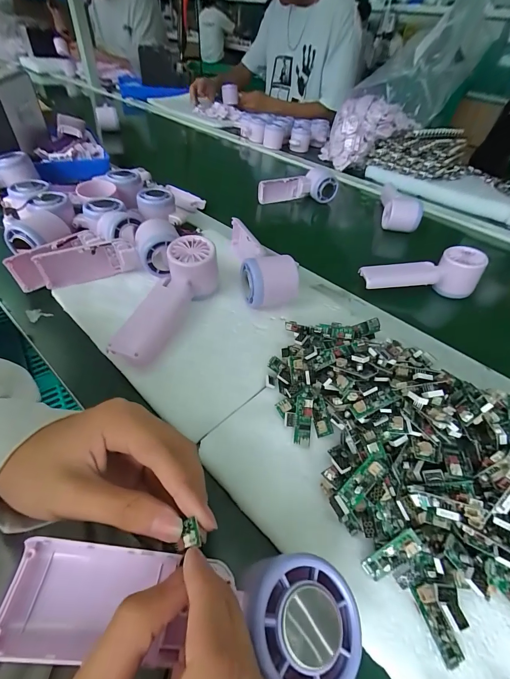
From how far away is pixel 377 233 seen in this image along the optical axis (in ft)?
2.015

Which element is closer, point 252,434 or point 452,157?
point 252,434

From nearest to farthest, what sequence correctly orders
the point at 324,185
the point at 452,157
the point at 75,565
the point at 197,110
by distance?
the point at 75,565, the point at 324,185, the point at 452,157, the point at 197,110

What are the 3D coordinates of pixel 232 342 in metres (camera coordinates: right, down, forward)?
(-0.024, 0.004, 0.336)

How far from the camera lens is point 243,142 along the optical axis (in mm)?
890

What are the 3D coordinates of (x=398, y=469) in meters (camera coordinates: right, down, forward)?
(0.103, 0.093, 0.224)

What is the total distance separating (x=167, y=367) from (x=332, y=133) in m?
0.785

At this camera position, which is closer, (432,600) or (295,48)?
(432,600)

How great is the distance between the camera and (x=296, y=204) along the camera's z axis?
2.129 feet

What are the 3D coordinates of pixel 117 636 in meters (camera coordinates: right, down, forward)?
(-0.055, 0.118, 0.124)

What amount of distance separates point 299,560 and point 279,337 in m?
0.213

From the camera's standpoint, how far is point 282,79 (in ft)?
3.678

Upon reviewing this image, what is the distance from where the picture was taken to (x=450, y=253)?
0.429 m

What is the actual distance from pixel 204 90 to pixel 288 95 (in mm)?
341

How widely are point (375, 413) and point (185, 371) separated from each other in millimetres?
178

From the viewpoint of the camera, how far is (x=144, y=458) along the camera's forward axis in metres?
0.181

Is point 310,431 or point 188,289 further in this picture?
point 188,289

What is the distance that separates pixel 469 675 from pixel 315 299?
12.68 inches

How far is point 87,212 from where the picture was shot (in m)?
0.425

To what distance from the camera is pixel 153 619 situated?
5.15 inches

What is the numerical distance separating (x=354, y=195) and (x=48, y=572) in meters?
0.938

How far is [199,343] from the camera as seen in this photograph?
333 millimetres

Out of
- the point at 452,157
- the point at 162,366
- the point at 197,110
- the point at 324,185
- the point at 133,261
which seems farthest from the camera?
the point at 197,110
